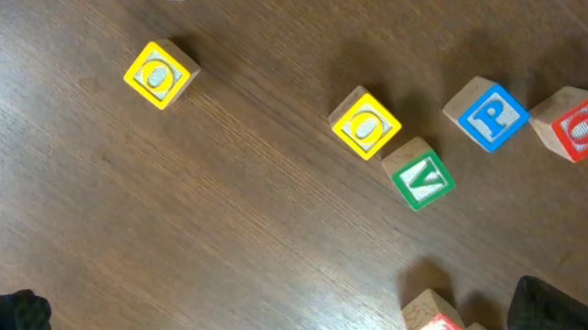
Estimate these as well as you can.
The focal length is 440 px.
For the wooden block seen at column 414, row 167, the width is 2.9 cm.
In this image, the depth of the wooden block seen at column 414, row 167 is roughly 26.6 cm.
